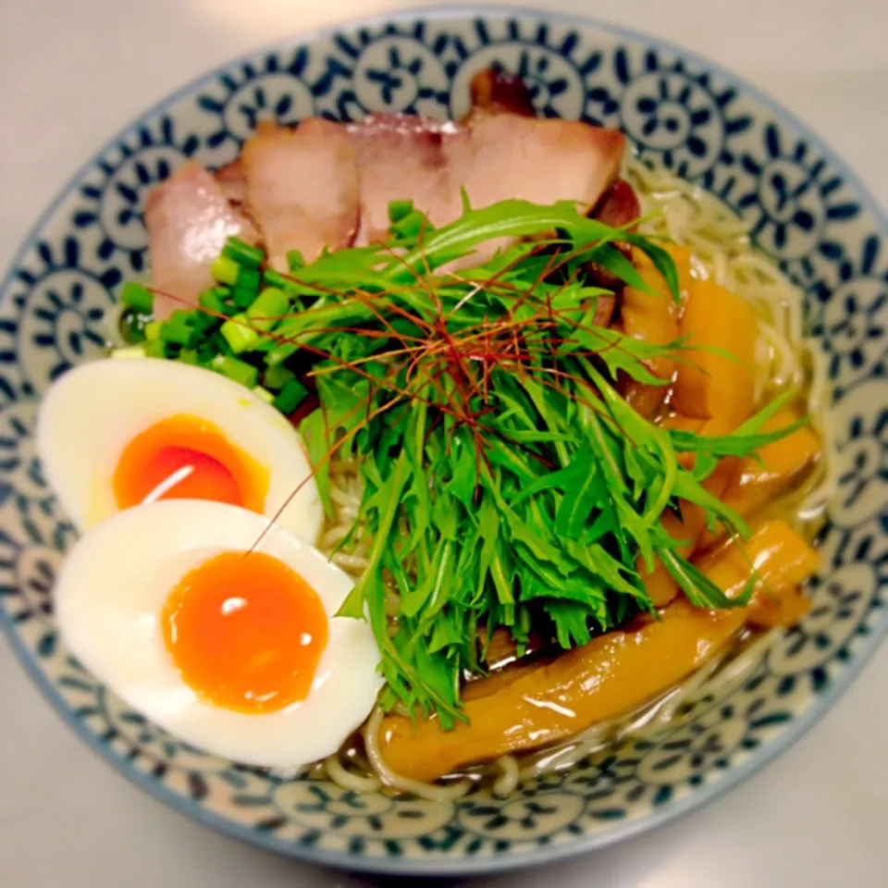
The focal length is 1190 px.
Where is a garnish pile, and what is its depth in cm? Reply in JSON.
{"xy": [469, 427], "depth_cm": 20.4}
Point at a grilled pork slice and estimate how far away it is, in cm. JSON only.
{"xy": [477, 166], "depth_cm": 24.0}
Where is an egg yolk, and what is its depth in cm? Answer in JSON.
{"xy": [246, 632], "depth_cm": 20.7}
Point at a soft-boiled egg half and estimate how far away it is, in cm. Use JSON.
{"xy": [221, 630], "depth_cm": 20.8}
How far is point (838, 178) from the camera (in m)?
0.222
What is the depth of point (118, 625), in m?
0.206
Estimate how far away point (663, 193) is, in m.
0.256
